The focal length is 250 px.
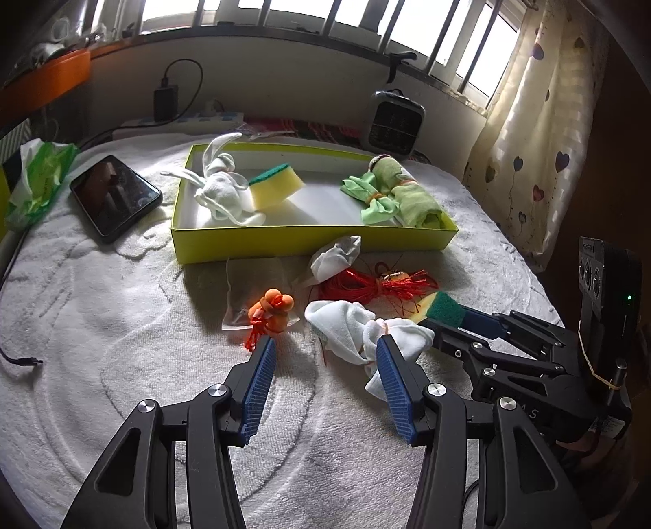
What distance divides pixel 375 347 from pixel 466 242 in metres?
0.257

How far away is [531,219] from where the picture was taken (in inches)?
21.07

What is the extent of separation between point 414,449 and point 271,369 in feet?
0.363

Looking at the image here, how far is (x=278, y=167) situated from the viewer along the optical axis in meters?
0.211

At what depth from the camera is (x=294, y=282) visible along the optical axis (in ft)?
0.617

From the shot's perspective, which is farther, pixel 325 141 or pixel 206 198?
pixel 325 141

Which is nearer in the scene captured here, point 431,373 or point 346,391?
point 346,391

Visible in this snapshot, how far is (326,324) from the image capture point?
0.147 metres

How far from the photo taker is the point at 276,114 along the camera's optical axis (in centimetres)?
46.8

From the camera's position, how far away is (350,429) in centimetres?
13.1

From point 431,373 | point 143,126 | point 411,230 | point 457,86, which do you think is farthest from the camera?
point 457,86

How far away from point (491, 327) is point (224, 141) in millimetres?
290

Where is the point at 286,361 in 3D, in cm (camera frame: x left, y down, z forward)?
(2.4, 5.3, 15.0)

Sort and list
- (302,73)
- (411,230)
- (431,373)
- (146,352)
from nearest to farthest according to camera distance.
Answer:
(146,352) → (431,373) → (411,230) → (302,73)

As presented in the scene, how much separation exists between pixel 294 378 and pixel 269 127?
0.464m

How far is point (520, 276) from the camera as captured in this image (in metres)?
0.309

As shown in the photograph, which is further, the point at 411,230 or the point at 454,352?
the point at 411,230

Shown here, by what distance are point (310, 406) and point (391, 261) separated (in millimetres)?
152

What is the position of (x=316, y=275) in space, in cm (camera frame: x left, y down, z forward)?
(0.6, -0.1, 17.1)

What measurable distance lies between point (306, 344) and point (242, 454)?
0.273 ft

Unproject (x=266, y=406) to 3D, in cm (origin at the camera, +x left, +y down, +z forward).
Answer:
(3.4, 7.5, 12.9)

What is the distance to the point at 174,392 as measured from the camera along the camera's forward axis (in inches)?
4.57

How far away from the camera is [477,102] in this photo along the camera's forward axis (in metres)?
0.527
